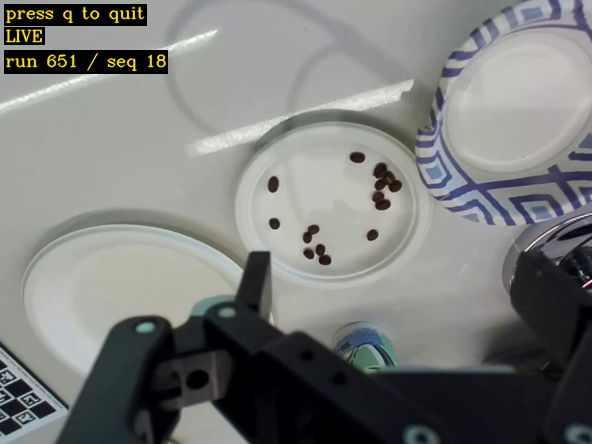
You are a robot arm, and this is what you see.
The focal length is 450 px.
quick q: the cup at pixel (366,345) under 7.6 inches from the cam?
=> No.
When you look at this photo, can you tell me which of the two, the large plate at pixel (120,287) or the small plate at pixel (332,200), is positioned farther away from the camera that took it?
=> The large plate, it's more distant.
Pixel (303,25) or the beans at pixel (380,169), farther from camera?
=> The beans at pixel (380,169) is the farther one.
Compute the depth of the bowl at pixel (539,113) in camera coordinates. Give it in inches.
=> That's 12.0 inches.
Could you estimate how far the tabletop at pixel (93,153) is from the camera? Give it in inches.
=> 13.2 inches, roughly.
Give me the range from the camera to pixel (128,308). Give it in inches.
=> The camera is 16.8 inches from pixel (128,308).
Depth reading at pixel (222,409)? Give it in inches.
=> Its depth is about 4.5 inches.
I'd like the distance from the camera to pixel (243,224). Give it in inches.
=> I'd say 13.8 inches.
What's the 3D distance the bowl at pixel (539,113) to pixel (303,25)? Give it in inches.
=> It comes to 6.7 inches.
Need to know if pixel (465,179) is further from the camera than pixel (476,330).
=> No.
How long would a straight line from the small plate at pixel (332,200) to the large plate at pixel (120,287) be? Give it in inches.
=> About 8.2 inches.
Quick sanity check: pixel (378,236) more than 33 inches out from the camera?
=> No.
